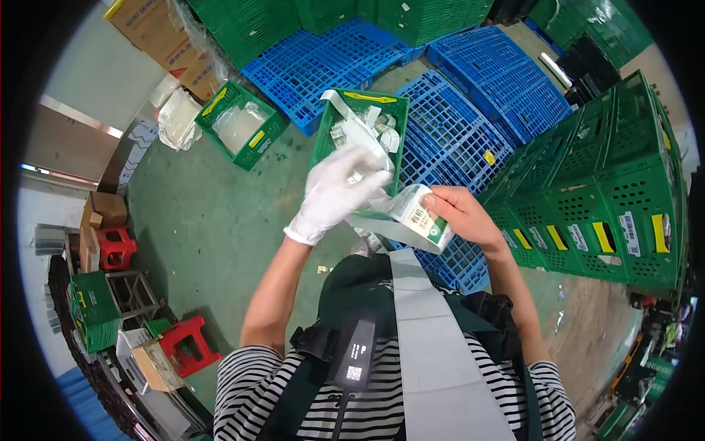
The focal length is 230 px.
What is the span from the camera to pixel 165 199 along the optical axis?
1.23 metres

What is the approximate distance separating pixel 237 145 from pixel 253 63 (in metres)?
0.61

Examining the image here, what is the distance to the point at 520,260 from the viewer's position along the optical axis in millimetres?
835

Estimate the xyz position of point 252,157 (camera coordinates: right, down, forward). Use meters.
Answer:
(-0.666, -0.388, 1.199)

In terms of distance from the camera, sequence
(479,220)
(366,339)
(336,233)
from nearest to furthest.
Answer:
(366,339)
(479,220)
(336,233)

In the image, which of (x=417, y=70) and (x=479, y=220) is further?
(x=417, y=70)

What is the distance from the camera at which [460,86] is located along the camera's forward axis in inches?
48.61

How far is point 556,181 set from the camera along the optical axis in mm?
442

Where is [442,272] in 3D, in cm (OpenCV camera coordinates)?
(40.7, 25.8, 108.6)

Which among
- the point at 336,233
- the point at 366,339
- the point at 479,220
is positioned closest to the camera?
the point at 366,339

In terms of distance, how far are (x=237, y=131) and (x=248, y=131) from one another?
8.1cm

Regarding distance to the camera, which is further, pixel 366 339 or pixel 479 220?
pixel 479 220

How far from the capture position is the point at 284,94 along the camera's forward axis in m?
1.15

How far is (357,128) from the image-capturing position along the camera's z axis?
3.572ft

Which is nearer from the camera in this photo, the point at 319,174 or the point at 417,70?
the point at 319,174

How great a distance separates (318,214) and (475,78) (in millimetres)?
1455

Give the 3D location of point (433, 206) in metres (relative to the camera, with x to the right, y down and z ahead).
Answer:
(0.090, -0.020, 0.278)

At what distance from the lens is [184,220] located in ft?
4.03

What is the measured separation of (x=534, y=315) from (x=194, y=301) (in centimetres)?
178.6

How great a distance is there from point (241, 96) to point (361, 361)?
1708mm

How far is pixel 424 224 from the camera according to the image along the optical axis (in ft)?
0.92

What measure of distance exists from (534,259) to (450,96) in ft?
3.27

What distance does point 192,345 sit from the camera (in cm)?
113.9
